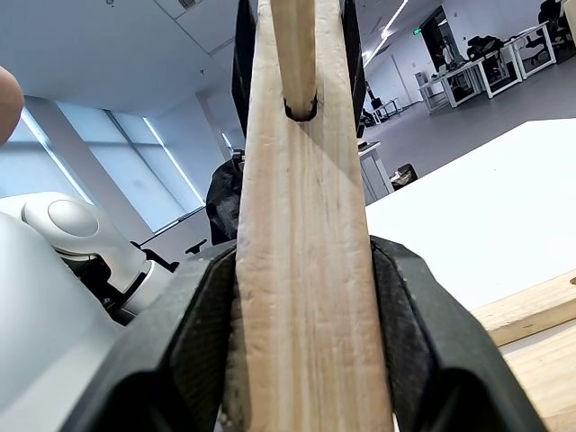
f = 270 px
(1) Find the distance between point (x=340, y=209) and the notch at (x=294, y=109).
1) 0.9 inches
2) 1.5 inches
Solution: 2) 1.5 inches
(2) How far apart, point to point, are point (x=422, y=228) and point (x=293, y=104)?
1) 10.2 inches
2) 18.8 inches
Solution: 2) 18.8 inches
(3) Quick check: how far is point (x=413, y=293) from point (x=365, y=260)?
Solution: 0.8 inches
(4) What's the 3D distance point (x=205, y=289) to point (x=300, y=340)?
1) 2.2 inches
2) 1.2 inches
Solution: 2) 1.2 inches
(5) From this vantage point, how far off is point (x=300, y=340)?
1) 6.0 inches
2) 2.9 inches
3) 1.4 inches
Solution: 2) 2.9 inches
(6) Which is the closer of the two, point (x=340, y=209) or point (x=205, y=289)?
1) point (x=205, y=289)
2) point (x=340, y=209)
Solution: 1) point (x=205, y=289)
